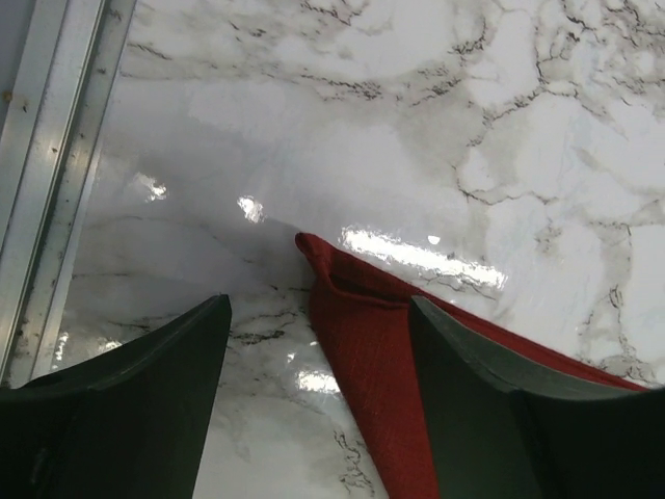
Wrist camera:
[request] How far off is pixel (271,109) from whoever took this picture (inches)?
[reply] Depth: 5.7 in.
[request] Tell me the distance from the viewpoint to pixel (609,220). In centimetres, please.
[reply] 20.5 cm from the camera.
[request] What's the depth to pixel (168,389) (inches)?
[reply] It's roughly 3.7 in from the lens.
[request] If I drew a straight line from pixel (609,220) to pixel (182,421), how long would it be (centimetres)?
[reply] About 21.5 cm, straight-line.
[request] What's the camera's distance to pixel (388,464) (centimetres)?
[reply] 18.7 cm from the camera.
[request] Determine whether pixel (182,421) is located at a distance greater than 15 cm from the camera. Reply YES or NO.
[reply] NO
